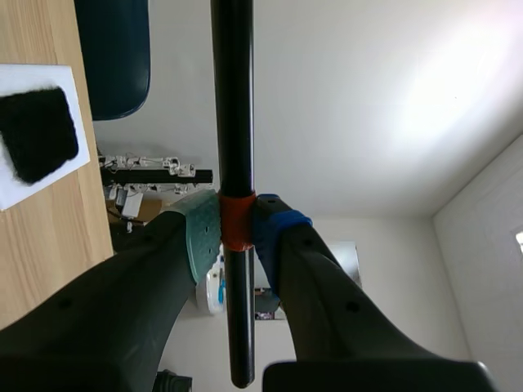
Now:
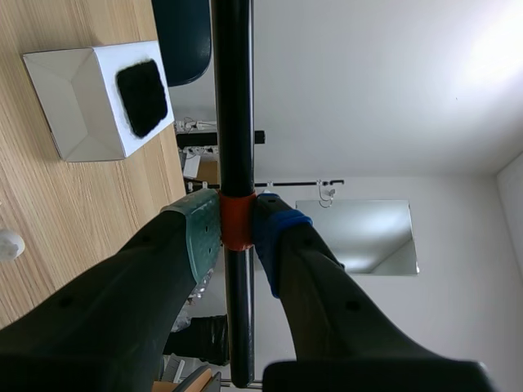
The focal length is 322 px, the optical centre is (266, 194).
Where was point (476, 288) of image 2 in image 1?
[419, 329]
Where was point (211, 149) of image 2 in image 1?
[155, 187]
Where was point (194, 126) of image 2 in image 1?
[137, 162]
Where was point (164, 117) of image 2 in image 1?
[73, 157]
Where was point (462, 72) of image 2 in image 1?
[400, 122]
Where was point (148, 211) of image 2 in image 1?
[53, 269]
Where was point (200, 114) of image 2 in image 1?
[144, 150]
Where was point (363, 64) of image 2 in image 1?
[310, 109]
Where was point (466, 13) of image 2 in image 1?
[402, 71]
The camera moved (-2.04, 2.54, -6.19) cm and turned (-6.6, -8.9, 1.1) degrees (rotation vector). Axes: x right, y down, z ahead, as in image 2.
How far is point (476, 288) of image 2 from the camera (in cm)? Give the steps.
Match in image 1: (419, 329)
Lens distortion: small
With the camera's turn undone = (419, 329) rotated by (6.6, 8.9, -1.1) degrees = (480, 294)
Shift in y = 294 - 288 = 6 px, too small to triangulate
Depth ≈ 234.4 cm
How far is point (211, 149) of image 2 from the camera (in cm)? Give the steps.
Match in image 1: (155, 187)
Lens distortion: small
With the camera's turn undone = (155, 187) rotated by (6.6, 8.9, -1.1) degrees = (207, 152)
Shift in x = 207 - 211 = -4 px, too small to triangulate
Depth ≈ 220.3 cm
